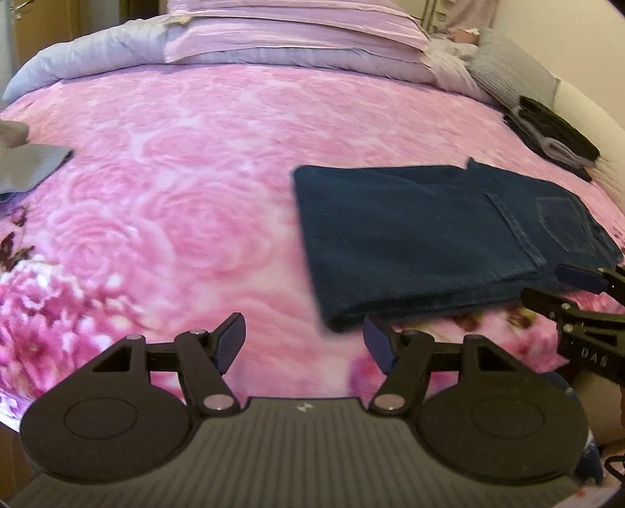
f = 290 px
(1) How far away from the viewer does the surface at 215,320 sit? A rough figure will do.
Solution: 8 inches
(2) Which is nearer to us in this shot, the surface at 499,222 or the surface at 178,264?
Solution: the surface at 178,264
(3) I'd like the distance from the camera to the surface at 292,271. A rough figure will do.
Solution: 10 inches
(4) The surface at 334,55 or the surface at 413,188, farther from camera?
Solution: the surface at 334,55
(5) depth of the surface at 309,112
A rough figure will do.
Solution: 19 inches
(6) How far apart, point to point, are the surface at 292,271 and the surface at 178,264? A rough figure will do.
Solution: 4 inches
